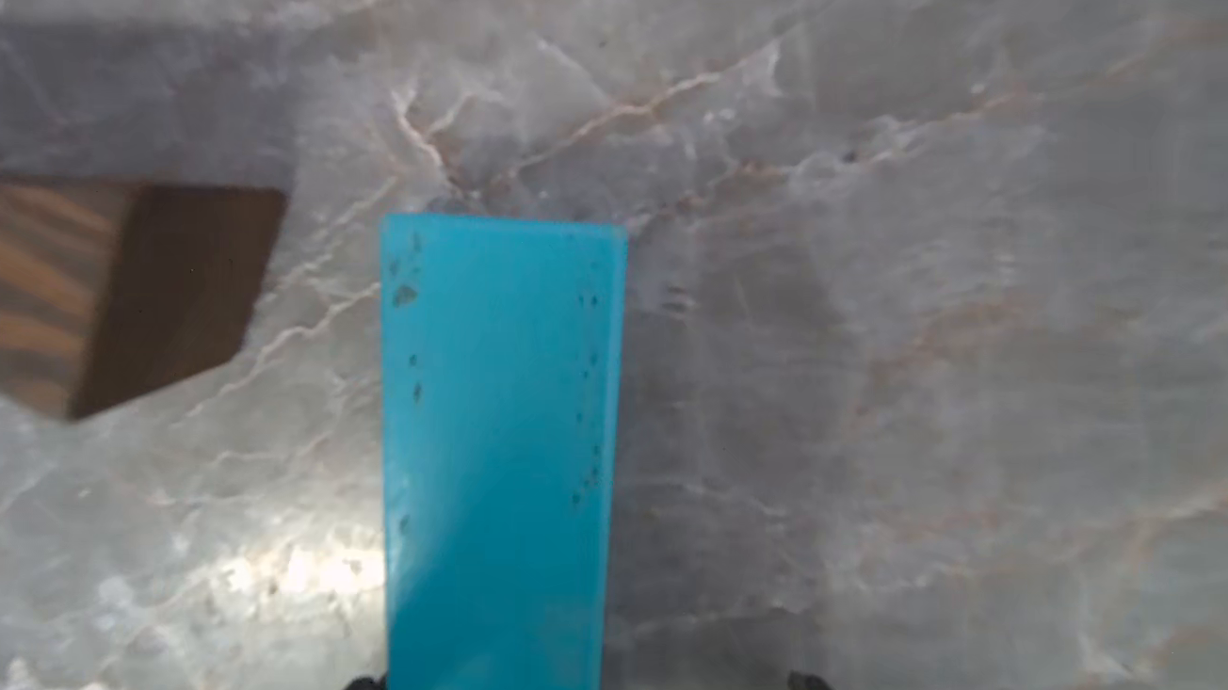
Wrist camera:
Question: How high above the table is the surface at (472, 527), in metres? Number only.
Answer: 0.016

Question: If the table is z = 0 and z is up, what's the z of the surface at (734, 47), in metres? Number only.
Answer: 0.000

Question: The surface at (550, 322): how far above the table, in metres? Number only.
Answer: 0.016

